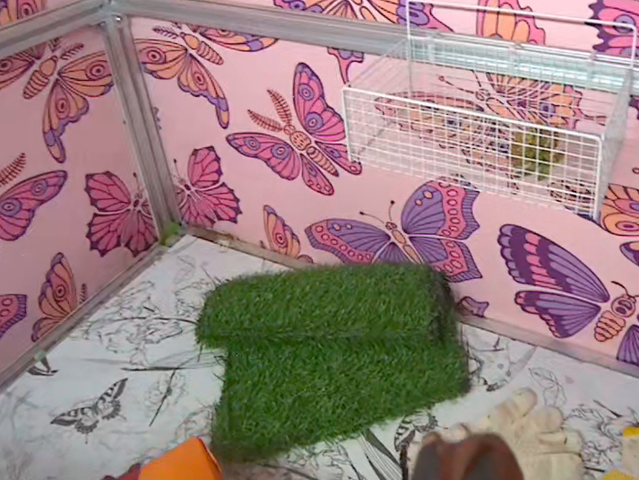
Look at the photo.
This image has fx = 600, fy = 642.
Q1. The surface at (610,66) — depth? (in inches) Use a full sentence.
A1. Seen from the camera, the surface at (610,66) lies at a depth of 22 inches.

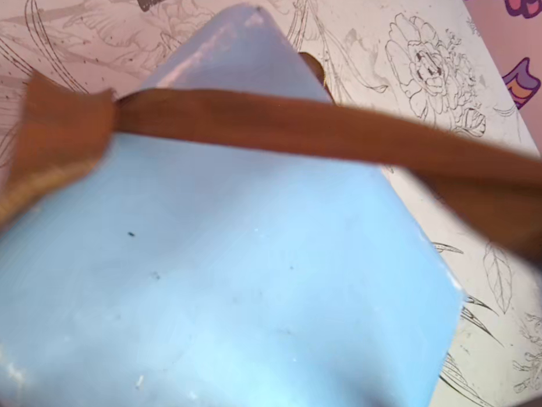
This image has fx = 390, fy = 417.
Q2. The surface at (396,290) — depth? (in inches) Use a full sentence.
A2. Seen from the camera, the surface at (396,290) lies at a depth of 6 inches.

